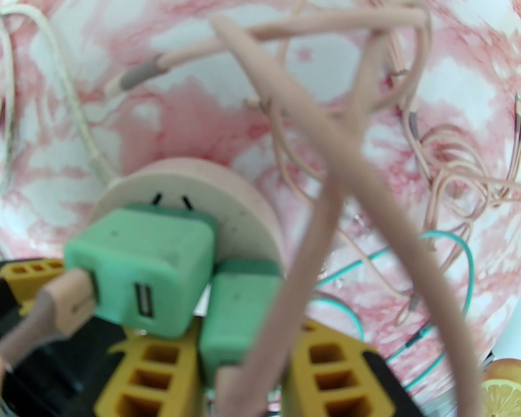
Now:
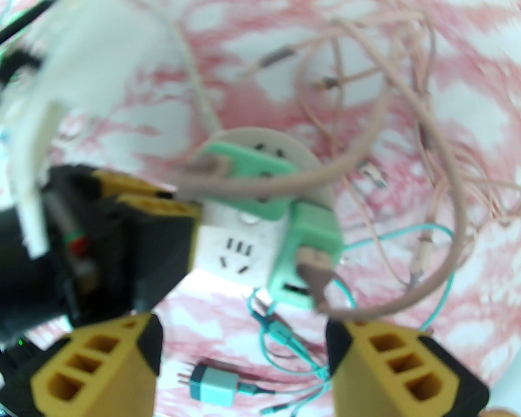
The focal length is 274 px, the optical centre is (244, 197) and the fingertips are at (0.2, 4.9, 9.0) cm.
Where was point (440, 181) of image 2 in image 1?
[437, 176]
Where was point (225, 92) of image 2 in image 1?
[160, 106]
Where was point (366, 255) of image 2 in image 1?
[362, 271]
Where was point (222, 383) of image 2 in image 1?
out of view
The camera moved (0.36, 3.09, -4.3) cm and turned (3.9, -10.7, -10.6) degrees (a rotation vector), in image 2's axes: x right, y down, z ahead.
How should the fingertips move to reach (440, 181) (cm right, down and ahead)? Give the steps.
In image 1: (437, 176)
Lens distortion: small
With the camera's turn undone = (437, 176) rotated by (-3.9, 10.7, 10.6) degrees = (525, 240)
Shift in x = 525 − 440 = 85 px
Pixels from centre = 525 − 244 = 281 px
Depth = (focal length × move right − pixels from centre × move ahead) / shift = (274 × 0.36 − 281 × (-4.3)) / 85 = (98.64 − (-1208.3)) / 85 = 1306.94 / 85 = 15.4 cm
Right of the camera ≈ 14.0 cm
Down from the camera ≈ -1.2 cm
Offset = (right, down, depth) − fingertips = (14.0, -1.2, 15.4) − (0.2, 4.9, 9.0) = (13.8, -6.1, 6.4) cm
If I closed now, would that point be between the fingertips? no
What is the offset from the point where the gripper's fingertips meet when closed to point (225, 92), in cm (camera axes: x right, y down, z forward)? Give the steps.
In image 1: (160, 106)
Lens distortion: small
With the camera's turn undone = (160, 106) rotated by (-3.9, 10.7, 10.6) degrees = (230, 120)
Shift in y = 120 − 92 = 28 px
Pixels from centre = 120 − 197 = -77 px
Depth = (focal length × move down − pixels from centre × move ahead) / shift = (274 × 3.09 − (-77) × (-4.3)) / 28 = (846.66 − 331.1) / 28 = 515.56 / 28 = 18.4 cm
Right of the camera ≈ -1.3 cm
Down from the camera ≈ -7.5 cm
Offset = (right, down, depth) − fingertips = (-1.3, -7.5, 18.4) − (0.2, 4.9, 9.0) = (-1.5, -12.4, 9.4) cm
If I closed now, would that point be between the fingertips? no
